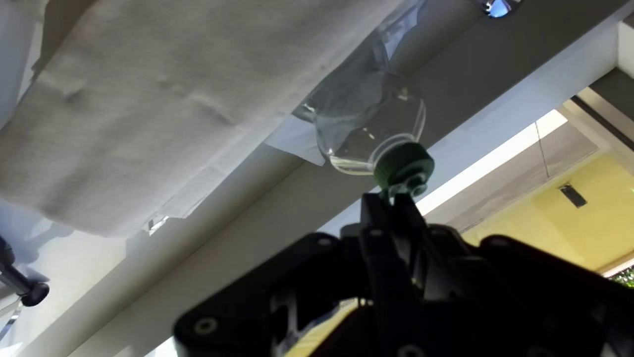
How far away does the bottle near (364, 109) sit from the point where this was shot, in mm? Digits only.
204
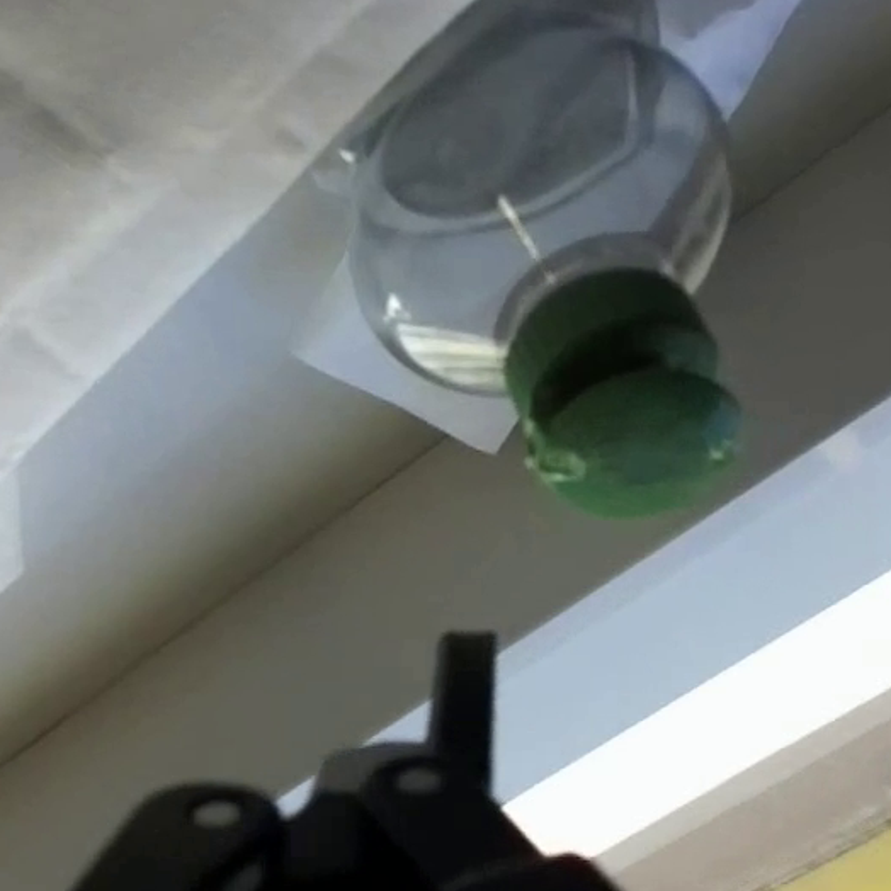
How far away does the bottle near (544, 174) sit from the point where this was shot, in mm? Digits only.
191
